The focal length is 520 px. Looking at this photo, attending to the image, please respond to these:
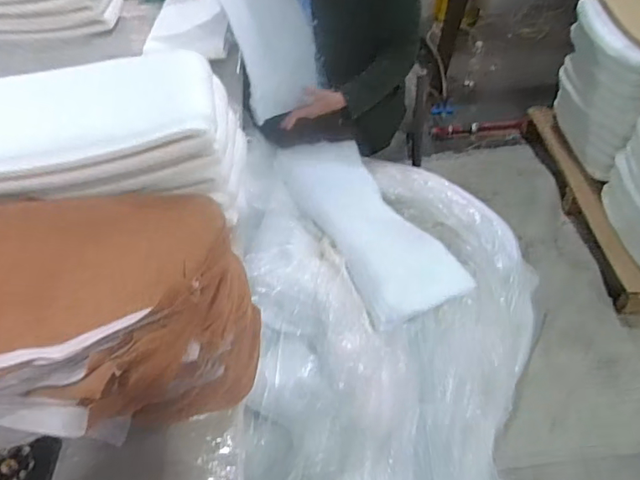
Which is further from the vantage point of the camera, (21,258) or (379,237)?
(379,237)

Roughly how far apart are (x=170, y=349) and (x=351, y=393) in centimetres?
47.9

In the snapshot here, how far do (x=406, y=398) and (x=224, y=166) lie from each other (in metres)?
0.623

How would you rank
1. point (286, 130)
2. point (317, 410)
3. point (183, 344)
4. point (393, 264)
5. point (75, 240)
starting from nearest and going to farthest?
point (183, 344) < point (75, 240) < point (317, 410) < point (393, 264) < point (286, 130)

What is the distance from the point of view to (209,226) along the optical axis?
72.9 centimetres

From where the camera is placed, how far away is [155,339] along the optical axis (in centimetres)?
62.3

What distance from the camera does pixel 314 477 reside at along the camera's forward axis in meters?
1.034

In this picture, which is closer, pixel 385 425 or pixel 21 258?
pixel 21 258

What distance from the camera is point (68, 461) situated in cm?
70.9

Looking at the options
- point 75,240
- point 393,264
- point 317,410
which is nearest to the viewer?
point 75,240

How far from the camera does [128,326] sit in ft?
2.032

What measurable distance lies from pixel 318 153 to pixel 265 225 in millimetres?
315

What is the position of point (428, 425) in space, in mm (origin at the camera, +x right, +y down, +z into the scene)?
(237, 407, 1116)

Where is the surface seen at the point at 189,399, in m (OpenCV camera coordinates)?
(-0.171, 0.208, 0.673)

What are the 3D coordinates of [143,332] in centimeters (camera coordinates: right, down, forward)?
(-21.0, 11.1, 61.8)

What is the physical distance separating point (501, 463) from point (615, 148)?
109.0 cm

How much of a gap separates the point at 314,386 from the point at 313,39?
35.49 inches

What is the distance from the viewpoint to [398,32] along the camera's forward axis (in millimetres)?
1388

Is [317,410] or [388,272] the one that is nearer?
[317,410]

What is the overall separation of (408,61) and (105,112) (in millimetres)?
840

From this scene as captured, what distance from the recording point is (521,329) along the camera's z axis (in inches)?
53.32

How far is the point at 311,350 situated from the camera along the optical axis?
1.046 metres

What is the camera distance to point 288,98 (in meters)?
1.393
